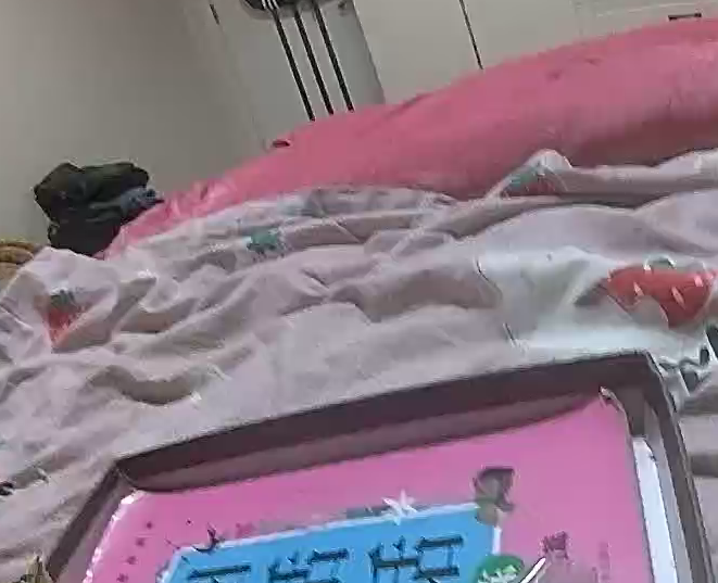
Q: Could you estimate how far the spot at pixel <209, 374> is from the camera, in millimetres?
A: 495 mm
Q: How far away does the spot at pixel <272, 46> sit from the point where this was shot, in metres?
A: 3.323 m
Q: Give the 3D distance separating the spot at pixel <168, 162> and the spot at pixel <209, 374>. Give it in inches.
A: 106.1 in
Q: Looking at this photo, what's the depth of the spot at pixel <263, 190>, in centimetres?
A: 81.1 cm
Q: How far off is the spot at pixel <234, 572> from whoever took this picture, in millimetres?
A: 284 mm
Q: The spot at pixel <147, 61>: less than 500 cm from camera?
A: Yes
